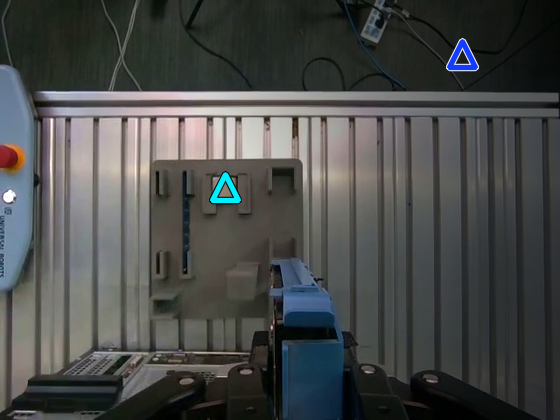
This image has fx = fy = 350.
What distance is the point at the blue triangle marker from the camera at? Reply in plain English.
Looking through the camera, the point at the blue triangle marker is about 135.4 centimetres away.
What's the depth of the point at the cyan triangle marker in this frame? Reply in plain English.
In this image, the depth of the point at the cyan triangle marker is roughly 46.9 centimetres.
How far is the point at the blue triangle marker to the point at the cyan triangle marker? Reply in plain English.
Between the point at the blue triangle marker and the point at the cyan triangle marker, the distance is 133.1 centimetres.
